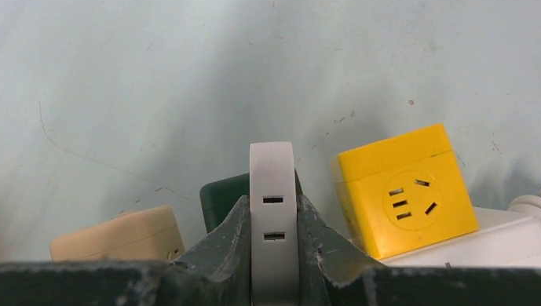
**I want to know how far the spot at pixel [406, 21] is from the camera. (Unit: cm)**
around 27.9 cm

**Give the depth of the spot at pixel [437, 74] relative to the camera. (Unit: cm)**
around 26.8 cm

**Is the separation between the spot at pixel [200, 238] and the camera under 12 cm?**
no

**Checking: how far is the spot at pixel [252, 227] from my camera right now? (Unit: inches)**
around 4.8 in

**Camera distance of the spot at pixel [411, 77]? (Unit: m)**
around 0.270 m

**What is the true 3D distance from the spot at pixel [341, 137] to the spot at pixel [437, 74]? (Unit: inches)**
around 3.7 in

